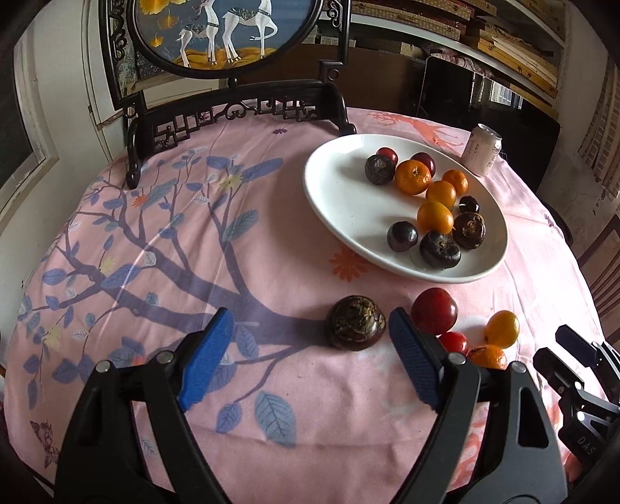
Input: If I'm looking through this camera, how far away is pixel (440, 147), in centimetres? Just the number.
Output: 40.6
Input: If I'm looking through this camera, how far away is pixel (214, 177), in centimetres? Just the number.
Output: 28.6
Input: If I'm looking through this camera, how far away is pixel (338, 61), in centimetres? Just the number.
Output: 33.0
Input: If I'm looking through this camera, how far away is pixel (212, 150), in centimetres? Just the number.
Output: 33.4
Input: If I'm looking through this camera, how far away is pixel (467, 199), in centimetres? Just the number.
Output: 24.7
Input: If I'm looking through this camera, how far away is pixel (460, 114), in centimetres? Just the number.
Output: 185.2
